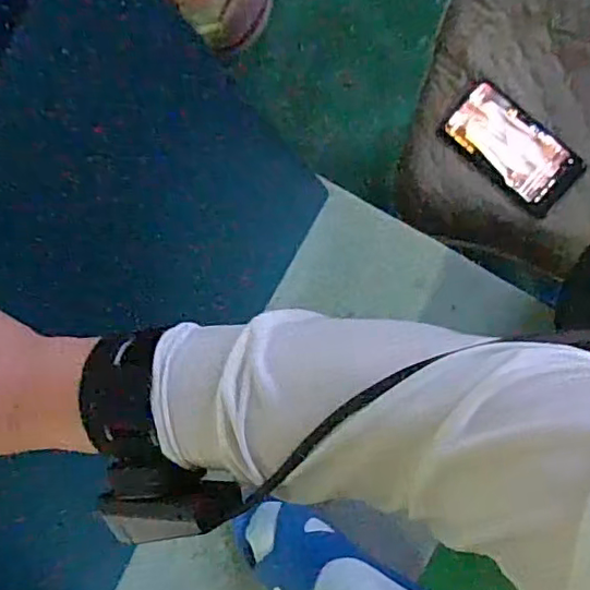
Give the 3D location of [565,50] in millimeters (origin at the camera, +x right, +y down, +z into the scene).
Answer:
(330, -283, 783)

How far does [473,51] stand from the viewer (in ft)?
2.60

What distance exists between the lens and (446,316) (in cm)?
69.4

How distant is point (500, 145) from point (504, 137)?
10mm

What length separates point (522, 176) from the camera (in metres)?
0.75

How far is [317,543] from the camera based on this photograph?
0.65 meters

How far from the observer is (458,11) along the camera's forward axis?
80.4cm

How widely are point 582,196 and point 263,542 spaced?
544 mm

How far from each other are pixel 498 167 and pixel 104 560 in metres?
0.65

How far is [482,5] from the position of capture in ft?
2.60

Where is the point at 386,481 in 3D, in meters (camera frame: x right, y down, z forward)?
(0.039, 0.077, 0.247)

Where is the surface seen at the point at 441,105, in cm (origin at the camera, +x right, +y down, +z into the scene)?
(18.3, -21.8, 79.3)

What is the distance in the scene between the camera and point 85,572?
28.40 inches

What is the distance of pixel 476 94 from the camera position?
2.569ft

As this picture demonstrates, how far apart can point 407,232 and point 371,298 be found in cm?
8.2

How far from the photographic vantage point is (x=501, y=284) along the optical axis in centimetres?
66.9

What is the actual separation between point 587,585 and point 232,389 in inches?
6.46

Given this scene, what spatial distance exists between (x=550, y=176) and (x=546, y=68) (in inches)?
5.26
